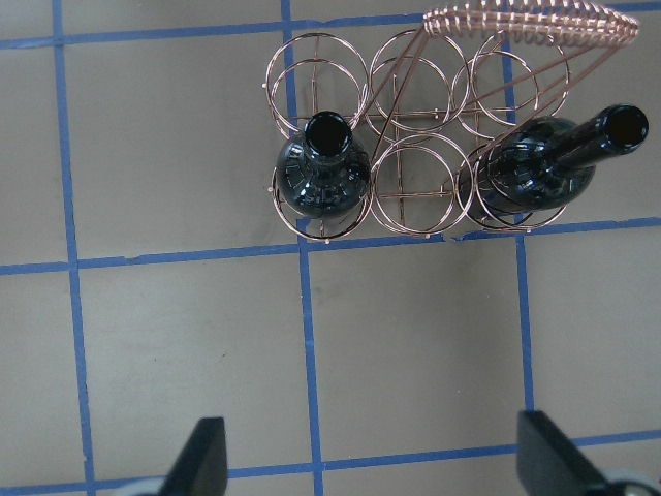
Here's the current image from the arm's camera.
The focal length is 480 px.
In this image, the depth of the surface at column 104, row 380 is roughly 50.8 cm.
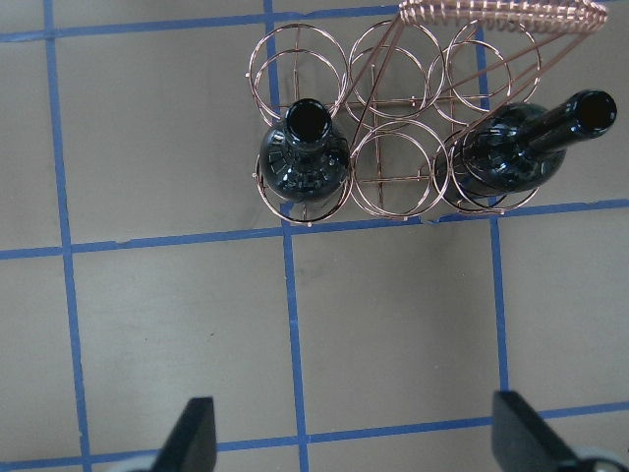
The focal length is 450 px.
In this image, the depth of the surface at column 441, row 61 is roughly 51.6 cm.
